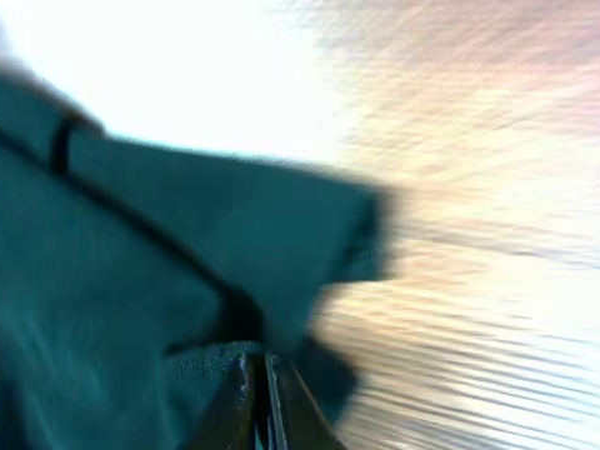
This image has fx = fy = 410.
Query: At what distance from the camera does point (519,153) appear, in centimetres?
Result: The depth is 10.6 centimetres.
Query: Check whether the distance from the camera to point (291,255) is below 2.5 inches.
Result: No.
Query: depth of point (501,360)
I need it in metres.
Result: I'd say 0.112 metres.
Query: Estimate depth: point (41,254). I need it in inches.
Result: 6.1 inches or so.
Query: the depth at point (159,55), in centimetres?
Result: 13.6 centimetres.
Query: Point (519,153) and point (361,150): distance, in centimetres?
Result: Approximately 3.9 centimetres.
